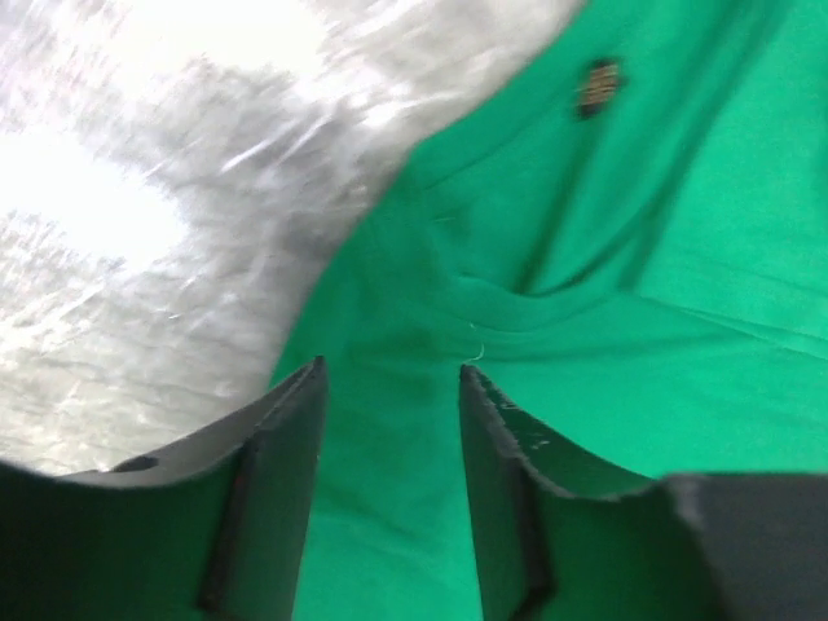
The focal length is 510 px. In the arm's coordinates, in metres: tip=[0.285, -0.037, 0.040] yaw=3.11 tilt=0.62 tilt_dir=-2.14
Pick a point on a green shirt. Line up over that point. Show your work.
Green shirt: at (621, 259)
Spot straight below the gripper: (364, 333)
Error right in the image ≈ 0.098 m
Error up in the image ≈ 0.021 m
Image right, in the arm's axes = (cos(yaw), sin(yaw)) = (cos(3.11), sin(3.11)) = (-1.000, 0.032)
Image up, in the arm's axes = (-sin(yaw), cos(yaw)) = (-0.032, -1.000)
Move = error right × image right + error up × image up = 0.098 × (-1.000, 0.032) + 0.021 × (-0.032, -1.000) = (-0.099, -0.018) m
Target = tip + move = (0.285, -0.037) + (-0.099, -0.018) = (0.186, -0.055) m
Length of the move = √((-0.099)² + (-0.018)²) = 0.101 m
Lined up already (within 0.02 m)? 0.101 ≥ 0.02, so no
